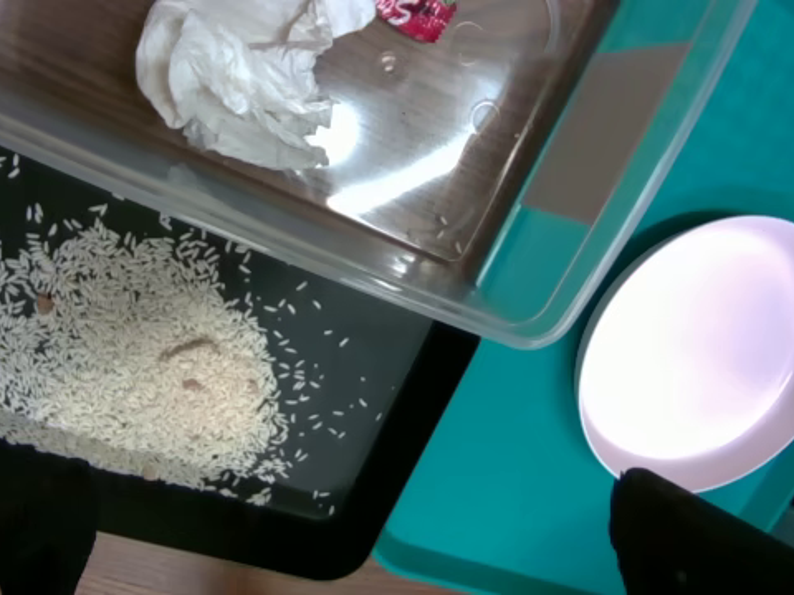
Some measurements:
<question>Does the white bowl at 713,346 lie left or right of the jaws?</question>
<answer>right</answer>
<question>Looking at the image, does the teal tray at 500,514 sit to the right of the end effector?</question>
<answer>Yes</answer>
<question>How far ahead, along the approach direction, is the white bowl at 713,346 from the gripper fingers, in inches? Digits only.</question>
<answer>9</answer>
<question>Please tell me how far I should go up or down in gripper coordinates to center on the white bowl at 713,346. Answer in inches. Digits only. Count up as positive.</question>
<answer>-4</answer>
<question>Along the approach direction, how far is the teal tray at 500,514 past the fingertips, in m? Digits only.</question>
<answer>0.19</answer>
